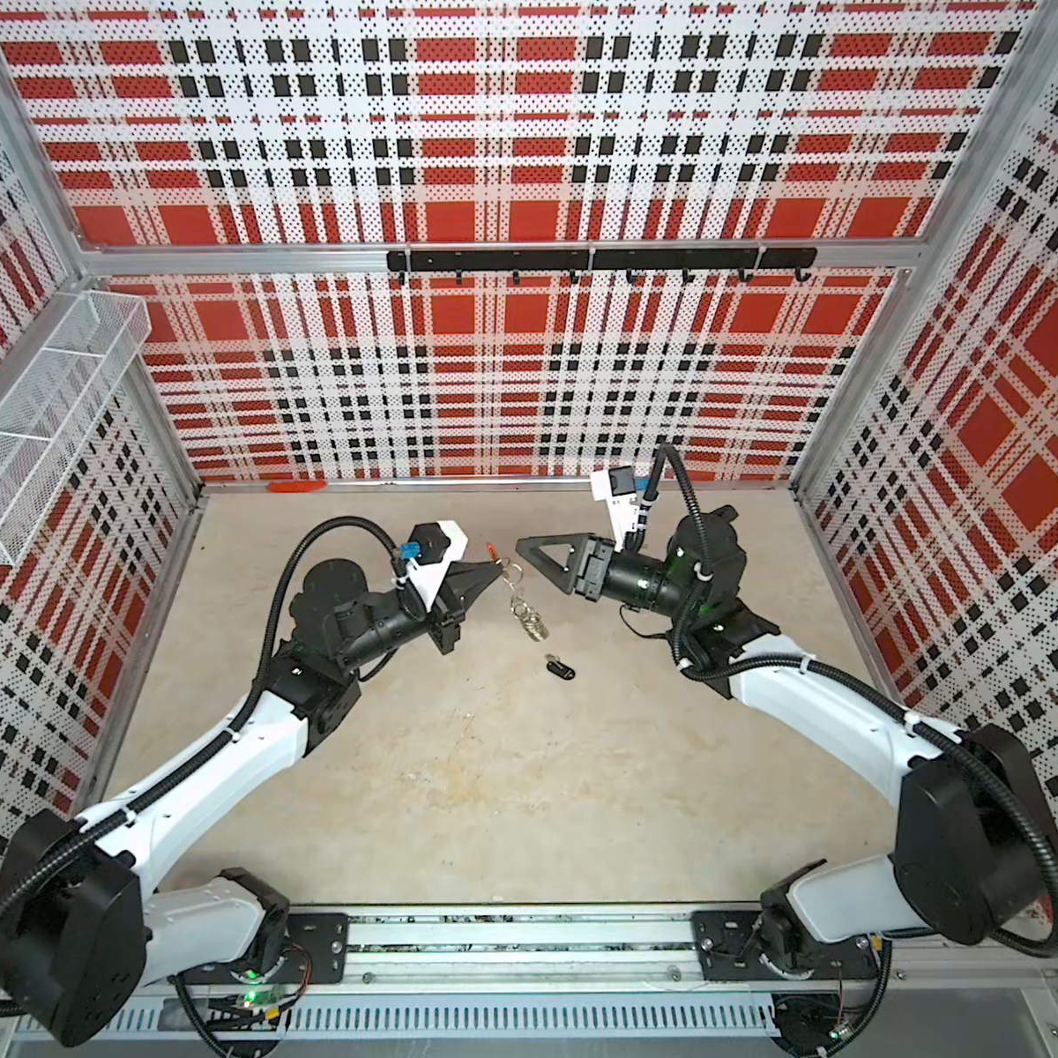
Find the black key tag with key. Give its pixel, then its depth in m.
(555, 665), 0.989 m
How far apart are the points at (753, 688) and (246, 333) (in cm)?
90.7
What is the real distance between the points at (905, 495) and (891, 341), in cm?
23.9
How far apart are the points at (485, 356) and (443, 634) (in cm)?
60.7
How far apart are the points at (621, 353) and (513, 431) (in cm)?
24.4
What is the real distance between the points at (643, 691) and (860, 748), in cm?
46.4
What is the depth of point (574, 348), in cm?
107.4
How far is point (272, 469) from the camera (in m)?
1.283
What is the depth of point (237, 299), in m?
0.992
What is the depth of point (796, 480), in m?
1.259
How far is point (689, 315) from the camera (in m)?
1.026
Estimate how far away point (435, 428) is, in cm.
121.7
